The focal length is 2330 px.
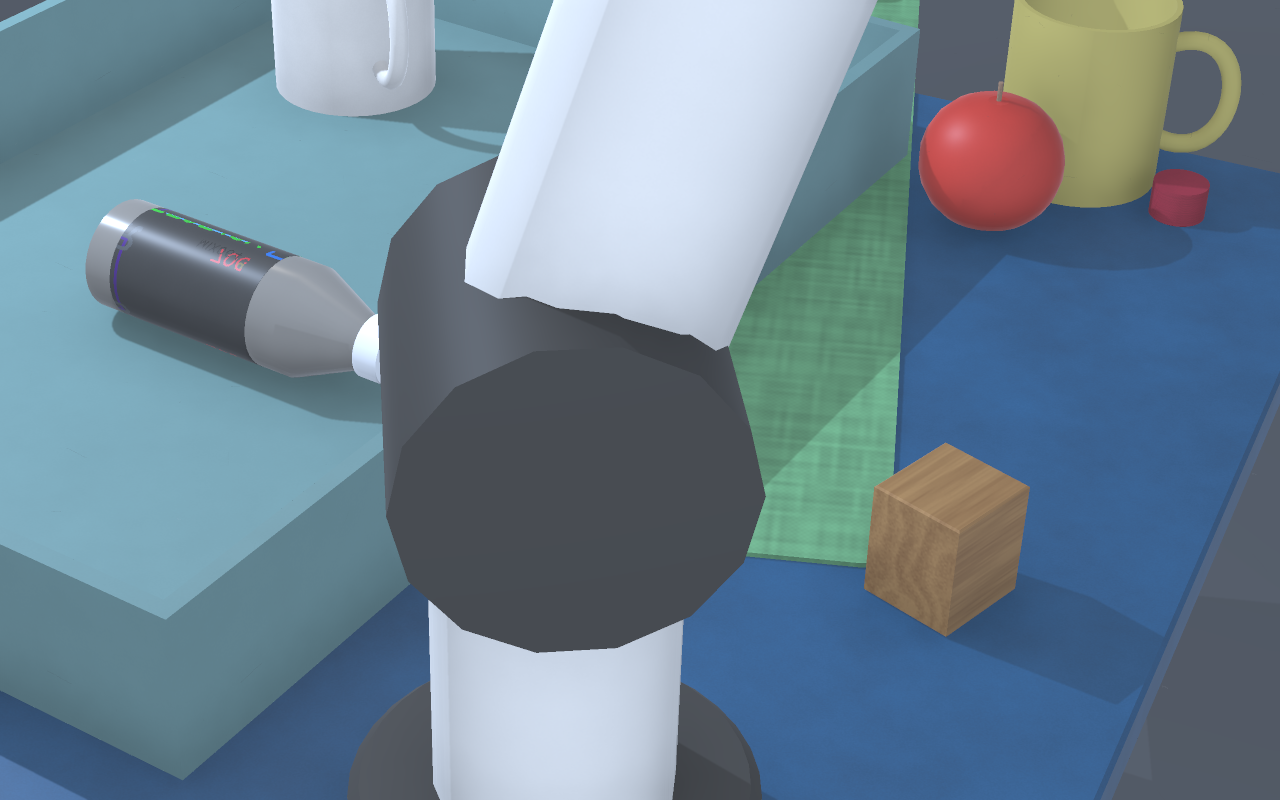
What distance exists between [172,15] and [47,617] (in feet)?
1.834

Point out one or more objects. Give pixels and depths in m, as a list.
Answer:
- cap [1179,197]: 1.219 m
- block [945,538]: 0.914 m

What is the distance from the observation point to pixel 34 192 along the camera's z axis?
3.980ft

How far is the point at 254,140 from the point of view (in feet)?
4.163

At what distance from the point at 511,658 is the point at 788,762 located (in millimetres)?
179

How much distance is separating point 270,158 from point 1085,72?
0.433 meters

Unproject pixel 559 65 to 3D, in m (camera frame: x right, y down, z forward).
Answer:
(-0.022, -0.093, 0.647)

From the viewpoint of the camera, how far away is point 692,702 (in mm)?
847

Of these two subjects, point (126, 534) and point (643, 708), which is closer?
point (643, 708)

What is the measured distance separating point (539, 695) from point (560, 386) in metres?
0.130

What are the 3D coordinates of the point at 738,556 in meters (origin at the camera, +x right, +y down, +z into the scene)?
(0.029, 0.046, 0.692)

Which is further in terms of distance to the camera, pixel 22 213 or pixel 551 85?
pixel 22 213

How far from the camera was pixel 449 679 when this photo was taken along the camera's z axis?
756 mm

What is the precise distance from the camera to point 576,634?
2.302 ft

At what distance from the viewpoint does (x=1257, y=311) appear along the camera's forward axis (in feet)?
3.799

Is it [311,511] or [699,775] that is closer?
[699,775]

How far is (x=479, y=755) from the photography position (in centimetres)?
76.1

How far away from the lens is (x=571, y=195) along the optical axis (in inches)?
25.62
